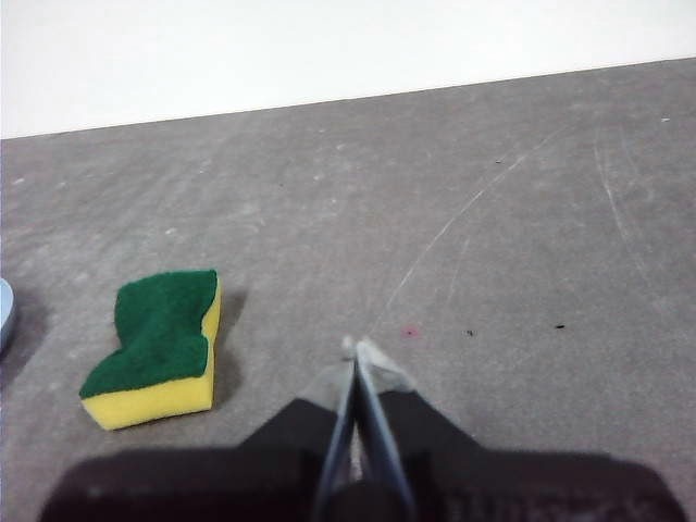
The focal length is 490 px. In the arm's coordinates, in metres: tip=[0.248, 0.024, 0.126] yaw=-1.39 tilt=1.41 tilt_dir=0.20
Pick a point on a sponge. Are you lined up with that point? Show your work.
Sponge: pixel (158, 346)
Where the gripper would land if lowered vertically: below the picture
Offset right in the picture ≈ -0.119 m
Offset up in the picture ≈ 0.112 m
Picture right, in the arm's axes = (cos(yaw), sin(yaw)) = (cos(-1.39), sin(-1.39)) = (0.180, -0.984)
Picture up, in the arm's axes = (-sin(yaw), cos(yaw)) = (0.984, 0.180)
Move = offset right * picture right + offset up * picture up = -0.119 * (0.180, -0.984) + 0.112 * (0.984, 0.180) = (0.089, 0.137) m
New position = tip + move = (0.248, 0.024) + (0.089, 0.137) = (0.337, 0.161) m
Distance to move = sqrt(0.089^2 + 0.137^2) = 0.163 m
Lined up (within 0.02 m)? 0.163 >= 0.02, so no
